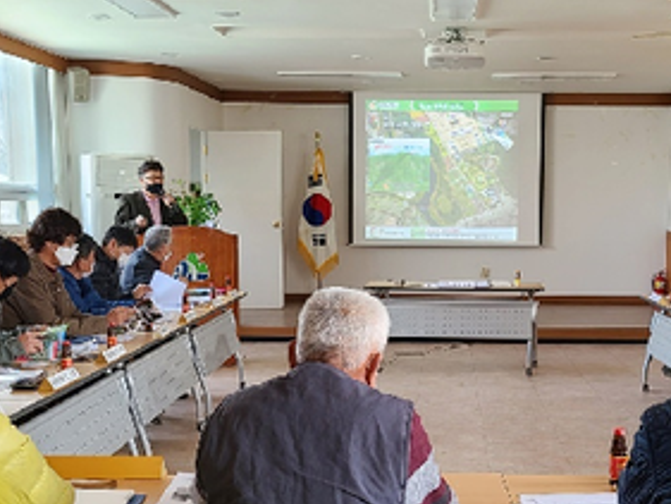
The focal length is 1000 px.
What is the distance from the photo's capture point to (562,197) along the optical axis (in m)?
13.2

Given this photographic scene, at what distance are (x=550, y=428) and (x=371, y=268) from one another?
7182 mm

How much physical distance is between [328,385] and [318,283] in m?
11.6

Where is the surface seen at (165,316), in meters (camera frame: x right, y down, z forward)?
(-1.05, 0.41, 6.44)

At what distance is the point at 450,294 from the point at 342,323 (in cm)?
769

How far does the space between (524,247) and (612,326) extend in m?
2.01

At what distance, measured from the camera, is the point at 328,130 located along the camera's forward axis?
13.6m

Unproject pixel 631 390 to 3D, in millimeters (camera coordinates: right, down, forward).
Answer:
(2421, 1129, 7963)

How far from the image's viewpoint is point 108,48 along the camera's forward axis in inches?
405

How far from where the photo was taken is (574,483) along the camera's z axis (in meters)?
2.53

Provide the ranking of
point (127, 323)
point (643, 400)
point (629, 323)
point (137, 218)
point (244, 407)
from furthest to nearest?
1. point (629, 323)
2. point (137, 218)
3. point (643, 400)
4. point (127, 323)
5. point (244, 407)

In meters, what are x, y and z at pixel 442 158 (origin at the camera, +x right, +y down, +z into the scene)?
(1.39, -1.19, 12.97)

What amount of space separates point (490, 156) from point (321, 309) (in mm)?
11087

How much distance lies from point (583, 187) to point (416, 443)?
11.8 m

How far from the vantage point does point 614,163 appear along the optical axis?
13180 millimetres

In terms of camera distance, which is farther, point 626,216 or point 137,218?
point 626,216

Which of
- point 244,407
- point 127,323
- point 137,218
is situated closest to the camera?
point 244,407

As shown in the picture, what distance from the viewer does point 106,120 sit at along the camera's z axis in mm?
11105

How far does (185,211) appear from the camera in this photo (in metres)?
10.3

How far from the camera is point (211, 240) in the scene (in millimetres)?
10615

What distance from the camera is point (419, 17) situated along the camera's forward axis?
320 inches

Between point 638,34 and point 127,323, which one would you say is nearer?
point 127,323

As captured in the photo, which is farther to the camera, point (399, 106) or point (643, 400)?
point (399, 106)
